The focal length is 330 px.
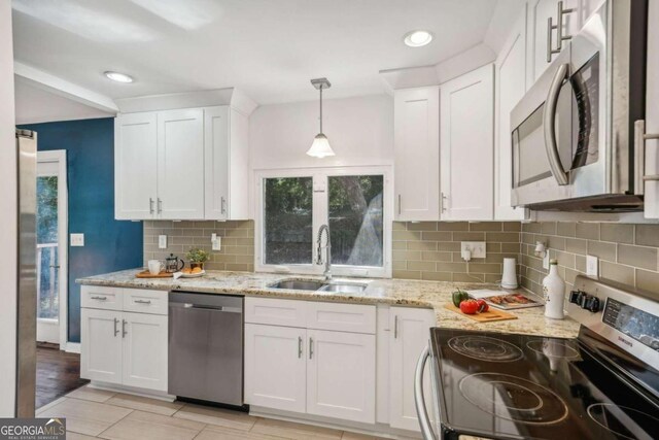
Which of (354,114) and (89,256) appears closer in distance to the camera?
(354,114)

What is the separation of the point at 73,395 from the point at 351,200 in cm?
263

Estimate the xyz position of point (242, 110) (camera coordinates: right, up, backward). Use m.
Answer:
(-0.75, 0.94, -2.79)

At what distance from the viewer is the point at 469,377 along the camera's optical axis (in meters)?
0.97

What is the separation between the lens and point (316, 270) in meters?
2.81

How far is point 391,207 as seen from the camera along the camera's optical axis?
2.63 metres

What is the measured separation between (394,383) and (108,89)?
303cm

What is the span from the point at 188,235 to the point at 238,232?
50 centimetres

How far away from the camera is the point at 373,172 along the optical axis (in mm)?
2684

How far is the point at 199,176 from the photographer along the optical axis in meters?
2.70

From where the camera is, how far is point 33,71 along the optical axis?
222 centimetres

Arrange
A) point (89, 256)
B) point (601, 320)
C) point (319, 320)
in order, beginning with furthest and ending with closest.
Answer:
1. point (89, 256)
2. point (319, 320)
3. point (601, 320)

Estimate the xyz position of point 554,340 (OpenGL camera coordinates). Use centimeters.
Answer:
(86, -46, -125)

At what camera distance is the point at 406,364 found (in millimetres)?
1958

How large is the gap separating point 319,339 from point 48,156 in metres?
3.34

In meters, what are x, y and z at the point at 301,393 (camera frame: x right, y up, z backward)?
(-0.19, -1.14, -2.14)

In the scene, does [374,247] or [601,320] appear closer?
[601,320]

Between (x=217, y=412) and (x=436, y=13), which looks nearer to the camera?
(x=436, y=13)

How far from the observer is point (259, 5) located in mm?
1565

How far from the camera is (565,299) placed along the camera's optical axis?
1.59m

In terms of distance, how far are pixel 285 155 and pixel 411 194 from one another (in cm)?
119

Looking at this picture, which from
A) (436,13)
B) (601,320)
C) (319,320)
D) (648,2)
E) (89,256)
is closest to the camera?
(648,2)

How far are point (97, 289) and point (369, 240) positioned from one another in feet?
7.10
